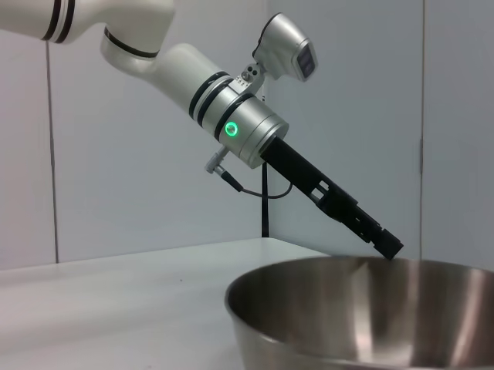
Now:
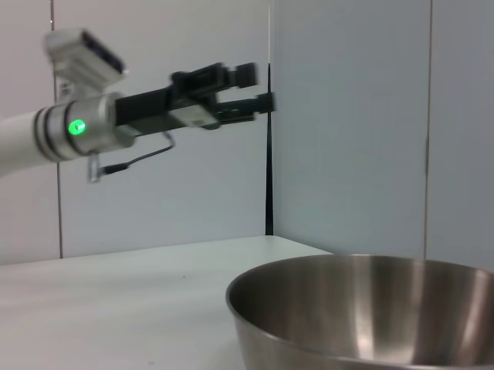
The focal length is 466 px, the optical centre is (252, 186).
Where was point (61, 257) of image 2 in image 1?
[57, 262]
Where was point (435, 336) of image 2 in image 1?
[433, 336]
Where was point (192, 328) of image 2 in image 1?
[191, 331]
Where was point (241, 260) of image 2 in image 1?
[238, 263]
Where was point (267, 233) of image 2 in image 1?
[262, 235]
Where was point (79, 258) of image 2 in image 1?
[75, 263]
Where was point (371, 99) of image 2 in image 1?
[365, 102]
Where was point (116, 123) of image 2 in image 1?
moved
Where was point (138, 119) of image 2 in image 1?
moved
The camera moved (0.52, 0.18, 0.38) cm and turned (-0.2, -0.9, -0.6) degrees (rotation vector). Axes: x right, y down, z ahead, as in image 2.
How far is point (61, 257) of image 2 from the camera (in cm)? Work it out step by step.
Match in image 1: (57, 262)
Lens distortion: small
With the camera's turn undone = (57, 262) rotated by (0.2, 0.9, 0.6) degrees = (65, 258)
Shift in x = 65 - 61 = 4 px, too small to triangulate
Depth ≈ 82.3 cm
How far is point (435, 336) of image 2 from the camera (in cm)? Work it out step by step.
Match in image 1: (433, 336)
Lens distortion: small
With the camera's turn undone = (433, 336) rotated by (0.2, 0.9, 0.6) degrees = (440, 337)
Shift in x = 440 - 435 = 5 px, too small to triangulate
Depth ≈ 37.4 cm
